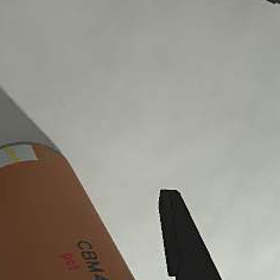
The camera sees the can at pixel (50, 272) at a depth of 0.16 meters.
Seen from the camera, the point at (22, 140) lies at a depth of 0.23 meters.
The point at (38, 86) appears at a camera distance of 0.22 meters.
The camera is separated from the point at (55, 74) by 0.22 meters.
